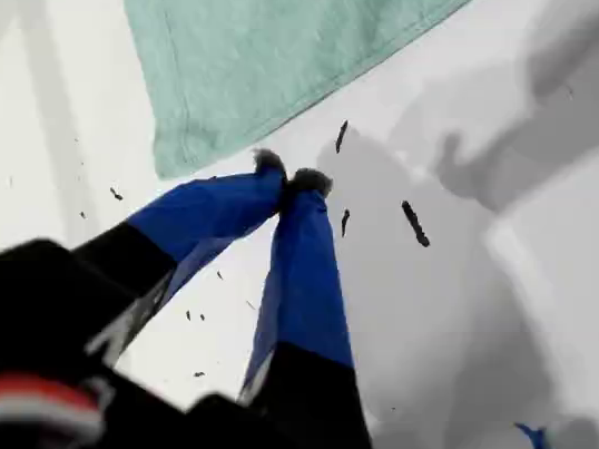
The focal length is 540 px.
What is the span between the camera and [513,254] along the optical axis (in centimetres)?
15.4

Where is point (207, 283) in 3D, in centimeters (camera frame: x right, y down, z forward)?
(-3.8, 2.4, 22.2)

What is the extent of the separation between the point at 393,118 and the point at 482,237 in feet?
0.144

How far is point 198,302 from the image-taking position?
0.227 meters

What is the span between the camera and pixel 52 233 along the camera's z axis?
0.906ft

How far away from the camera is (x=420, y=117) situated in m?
0.163

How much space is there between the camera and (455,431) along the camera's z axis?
17.4 centimetres

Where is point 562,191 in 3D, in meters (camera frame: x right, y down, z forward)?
(0.069, -0.009, 0.147)

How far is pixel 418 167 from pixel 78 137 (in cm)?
16.2

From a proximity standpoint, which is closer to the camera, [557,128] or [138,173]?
[557,128]

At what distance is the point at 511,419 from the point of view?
0.163m

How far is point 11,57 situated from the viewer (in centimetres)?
26.6

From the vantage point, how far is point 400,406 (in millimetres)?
184

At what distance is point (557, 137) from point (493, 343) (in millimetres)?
61

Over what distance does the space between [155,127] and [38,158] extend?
86 millimetres

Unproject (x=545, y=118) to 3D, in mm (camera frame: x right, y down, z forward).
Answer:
(64, -28, 145)

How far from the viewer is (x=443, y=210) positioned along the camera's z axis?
0.537 ft

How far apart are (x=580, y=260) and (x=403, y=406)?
75mm

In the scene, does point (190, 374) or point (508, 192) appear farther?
point (190, 374)

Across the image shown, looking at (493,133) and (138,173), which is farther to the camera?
(138,173)

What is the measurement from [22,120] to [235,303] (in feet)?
0.492
